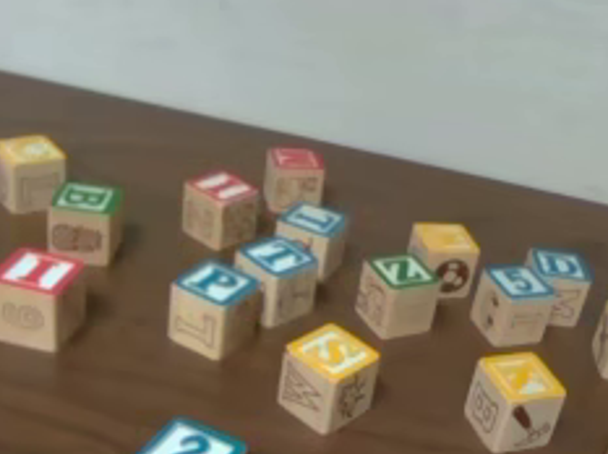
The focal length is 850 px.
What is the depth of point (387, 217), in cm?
53.5
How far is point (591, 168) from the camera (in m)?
0.606
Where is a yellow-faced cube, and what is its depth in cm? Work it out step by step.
Position in the image: (332, 363)
Edges: (299, 419), (354, 336)
Size in pixels = √((354 − 299)² + (419 − 336)²) = 100 px
Actual size ≈ 4.2 cm
Depth = focal length × actual size / size in pixels = 850 × 4.2 / 100 = 35.7 cm
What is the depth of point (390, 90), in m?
0.588
